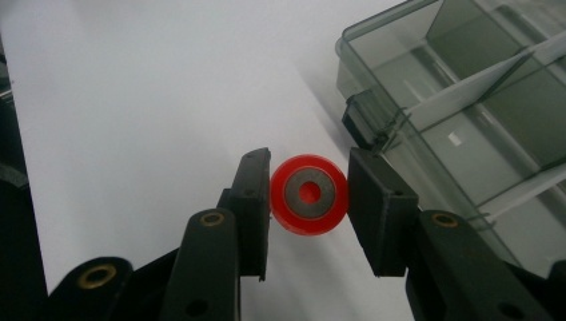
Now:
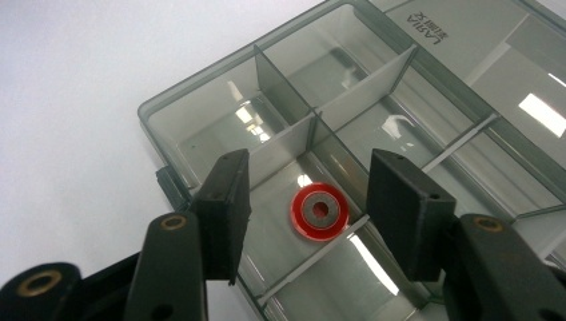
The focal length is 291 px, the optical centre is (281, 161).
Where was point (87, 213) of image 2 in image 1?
[252, 138]
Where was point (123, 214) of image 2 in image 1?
[286, 143]
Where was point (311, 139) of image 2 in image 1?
[493, 87]
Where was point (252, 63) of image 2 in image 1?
[437, 6]
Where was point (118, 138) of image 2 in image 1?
[278, 73]
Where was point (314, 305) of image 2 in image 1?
hidden
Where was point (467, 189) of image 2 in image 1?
out of view
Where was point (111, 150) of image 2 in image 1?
[272, 84]
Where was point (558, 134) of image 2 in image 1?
out of view
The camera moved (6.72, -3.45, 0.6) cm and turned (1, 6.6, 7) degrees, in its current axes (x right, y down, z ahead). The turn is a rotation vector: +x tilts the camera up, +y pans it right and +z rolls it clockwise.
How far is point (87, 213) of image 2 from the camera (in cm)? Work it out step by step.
Match in image 1: (252, 138)
Lens distortion: small
With the camera's turn undone = (252, 138) rotated by (-1, -6.6, -7) degrees = (215, 149)
Shift in x = 215 - 87 = 128 px
Pixels from centre = 215 - 281 = -66 px
Depth = (focal length * move right - pixels from centre * move ahead) / shift = (291 * 6.72 - (-66) * 0.6) / 128 = (1955.52 - (-39.6)) / 128 = 1995.12 / 128 = 15.6 cm
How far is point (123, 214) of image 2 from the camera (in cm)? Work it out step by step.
Match in image 1: (286, 143)
Lens distortion: small
With the camera's turn undone = (286, 143) rotated by (-1, -6.6, -7) degrees = (251, 150)
Shift in x = 251 - 123 = 128 px
Pixels from centre = 251 - 281 = -30 px
Depth = (focal length * move right - pixels from centre * move ahead) / shift = (291 * 6.72 - (-30) * 0.6) / 128 = (1955.52 - (-18)) / 128 = 1973.52 / 128 = 15.4 cm
